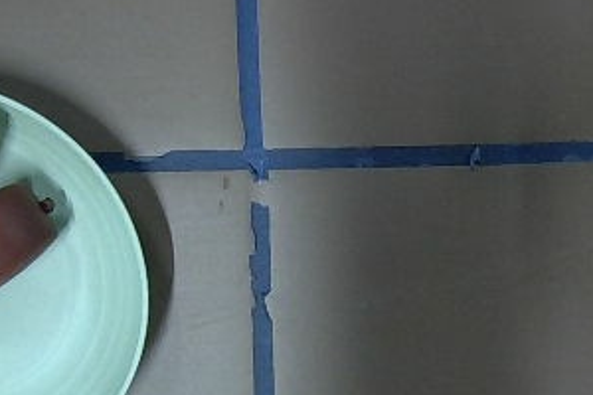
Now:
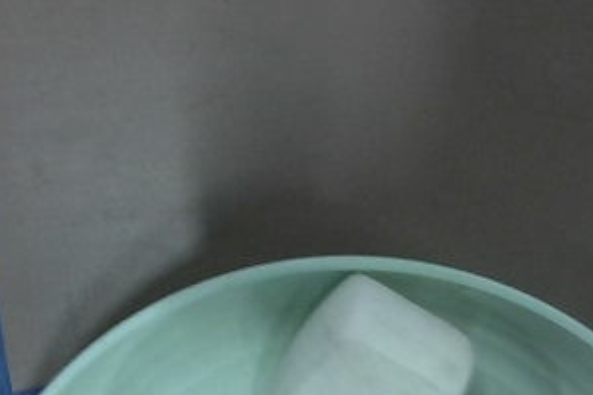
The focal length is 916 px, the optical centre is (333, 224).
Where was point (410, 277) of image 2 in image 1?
out of view
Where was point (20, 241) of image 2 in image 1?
out of view
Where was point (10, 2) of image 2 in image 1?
out of view
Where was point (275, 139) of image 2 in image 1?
out of view
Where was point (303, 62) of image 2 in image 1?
out of view
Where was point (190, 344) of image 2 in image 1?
out of view
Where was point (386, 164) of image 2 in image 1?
out of view
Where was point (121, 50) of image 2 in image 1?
out of view
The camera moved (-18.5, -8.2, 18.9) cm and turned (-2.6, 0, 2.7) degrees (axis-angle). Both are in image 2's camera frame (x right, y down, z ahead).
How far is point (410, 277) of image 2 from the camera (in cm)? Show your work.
Same point in image 1: out of view, so can't triangulate
Depth ≈ 22.0 cm
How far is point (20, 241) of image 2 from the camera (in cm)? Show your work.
Same point in image 1: out of view, so can't triangulate
Depth ≈ 23.8 cm
